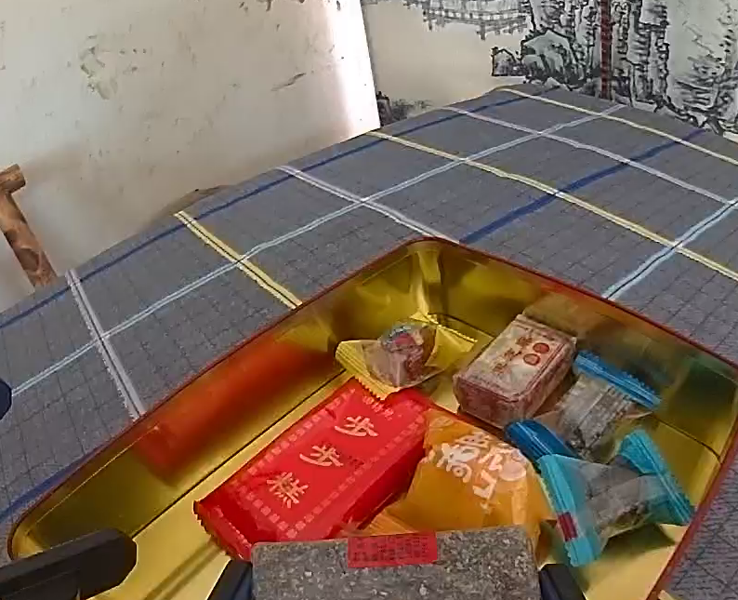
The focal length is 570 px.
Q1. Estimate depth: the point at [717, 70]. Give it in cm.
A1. 58.8 cm

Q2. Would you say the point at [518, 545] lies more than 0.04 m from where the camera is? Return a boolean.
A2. true

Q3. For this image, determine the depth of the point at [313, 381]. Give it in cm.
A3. 26.9 cm

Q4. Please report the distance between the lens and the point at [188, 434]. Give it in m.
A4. 0.223 m

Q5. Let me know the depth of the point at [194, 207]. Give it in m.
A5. 0.502 m

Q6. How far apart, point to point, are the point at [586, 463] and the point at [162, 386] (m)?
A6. 0.224 m

